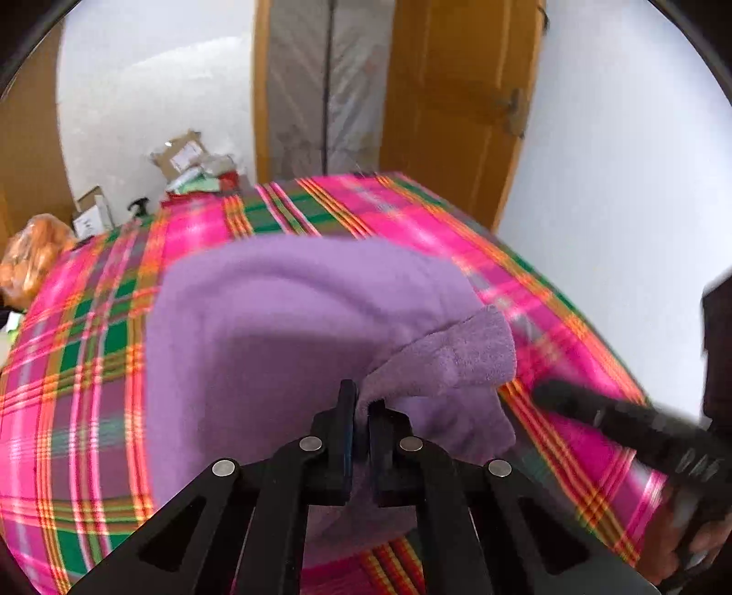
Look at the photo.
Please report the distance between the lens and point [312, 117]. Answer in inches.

51 in

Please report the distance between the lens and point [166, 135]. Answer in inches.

32 in

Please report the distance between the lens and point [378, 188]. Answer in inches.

18 in

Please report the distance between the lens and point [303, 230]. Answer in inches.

13 in

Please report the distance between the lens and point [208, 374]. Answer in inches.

5 in

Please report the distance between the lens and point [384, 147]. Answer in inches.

62 in

